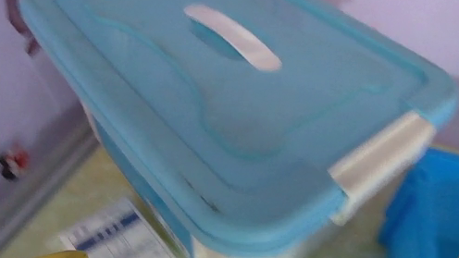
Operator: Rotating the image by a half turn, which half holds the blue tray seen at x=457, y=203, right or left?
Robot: Left
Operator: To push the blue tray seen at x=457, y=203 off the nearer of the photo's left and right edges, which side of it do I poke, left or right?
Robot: Left
